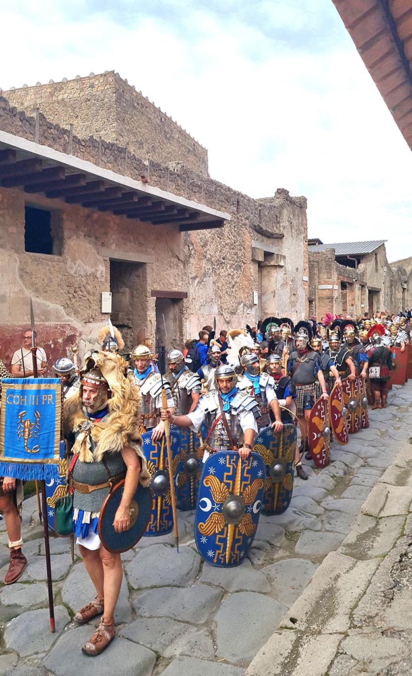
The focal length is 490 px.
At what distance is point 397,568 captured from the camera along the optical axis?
11.0 feet

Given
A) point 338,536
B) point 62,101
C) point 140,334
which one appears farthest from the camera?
point 62,101

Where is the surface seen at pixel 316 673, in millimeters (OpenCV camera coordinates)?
(534, 1617, 2387)

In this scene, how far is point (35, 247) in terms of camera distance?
1010 cm

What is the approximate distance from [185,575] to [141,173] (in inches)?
299

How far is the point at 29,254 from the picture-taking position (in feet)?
23.7

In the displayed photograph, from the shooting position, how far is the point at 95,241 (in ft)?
27.7

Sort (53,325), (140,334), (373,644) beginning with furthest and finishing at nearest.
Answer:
(140,334)
(53,325)
(373,644)

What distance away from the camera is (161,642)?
9.33 feet

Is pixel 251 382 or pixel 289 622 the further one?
pixel 251 382

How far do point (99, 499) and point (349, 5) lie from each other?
2616 millimetres

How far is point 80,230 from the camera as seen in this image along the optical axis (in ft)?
26.8

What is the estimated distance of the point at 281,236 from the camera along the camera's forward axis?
49.2 ft

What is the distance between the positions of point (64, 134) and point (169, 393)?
4.99m

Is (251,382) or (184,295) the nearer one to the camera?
(251,382)

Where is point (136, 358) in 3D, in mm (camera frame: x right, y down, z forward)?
(-704, 203, 4984)

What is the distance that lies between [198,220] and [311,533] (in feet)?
23.3

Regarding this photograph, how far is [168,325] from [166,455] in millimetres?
7011

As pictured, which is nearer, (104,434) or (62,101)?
(104,434)

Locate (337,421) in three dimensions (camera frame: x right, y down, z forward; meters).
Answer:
(1.66, 1.06, 6.26)

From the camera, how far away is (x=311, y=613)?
2971mm

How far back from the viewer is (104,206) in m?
8.30

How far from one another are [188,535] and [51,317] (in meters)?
4.57
